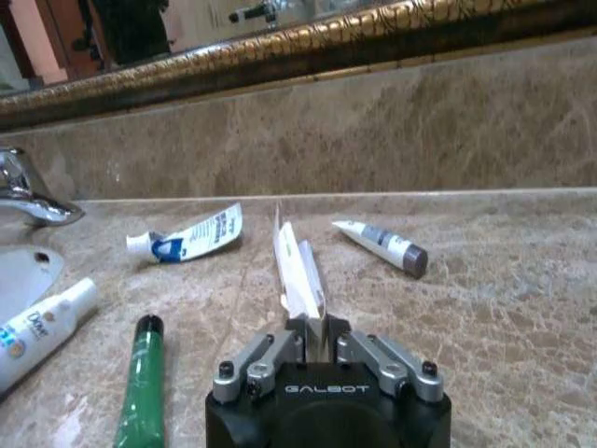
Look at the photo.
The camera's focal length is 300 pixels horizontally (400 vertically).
In three-dimensional space, how far apart are the point at (x=567, y=311) and the point at (x=572, y=117)?
about 19.3 cm

Camera-wise, the point at (x=567, y=311) or the point at (x=323, y=29), which is closer?
the point at (x=567, y=311)

the point at (x=62, y=142) vs the point at (x=572, y=117), which is further away
the point at (x=62, y=142)

Is the point at (x=143, y=280) less than 80 cm from the camera? Return a boolean.
true

